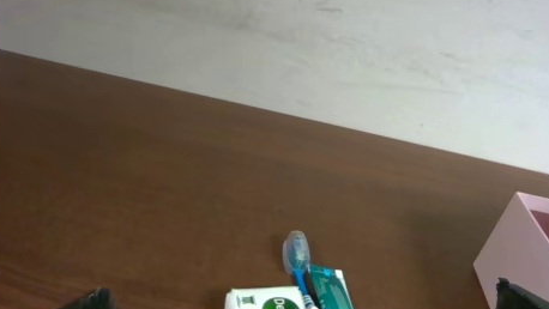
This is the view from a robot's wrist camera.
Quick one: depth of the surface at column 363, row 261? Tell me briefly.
Maybe 0.359 meters.
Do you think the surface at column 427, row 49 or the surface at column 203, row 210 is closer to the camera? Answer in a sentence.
The surface at column 203, row 210 sits closer.
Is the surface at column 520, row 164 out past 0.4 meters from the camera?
yep
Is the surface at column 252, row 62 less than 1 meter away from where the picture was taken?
yep
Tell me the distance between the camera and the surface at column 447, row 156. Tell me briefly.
Maybe 0.593 meters.
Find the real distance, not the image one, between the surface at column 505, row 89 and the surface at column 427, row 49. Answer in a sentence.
It comes to 0.133 meters.
